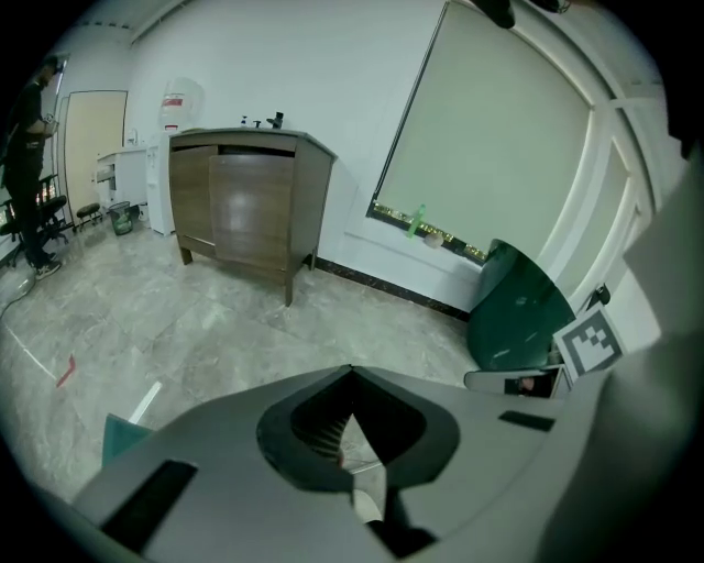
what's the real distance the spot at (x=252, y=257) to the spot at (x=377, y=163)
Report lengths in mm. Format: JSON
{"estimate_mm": 832}

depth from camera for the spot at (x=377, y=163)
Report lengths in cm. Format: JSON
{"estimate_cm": 81.4}

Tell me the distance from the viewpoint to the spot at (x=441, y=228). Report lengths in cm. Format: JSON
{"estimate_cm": 109.6}

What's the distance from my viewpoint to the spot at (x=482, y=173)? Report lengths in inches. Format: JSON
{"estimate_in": 33.1}

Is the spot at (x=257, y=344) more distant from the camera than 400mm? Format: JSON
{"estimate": true}

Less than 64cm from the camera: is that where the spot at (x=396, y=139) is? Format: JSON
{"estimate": false}

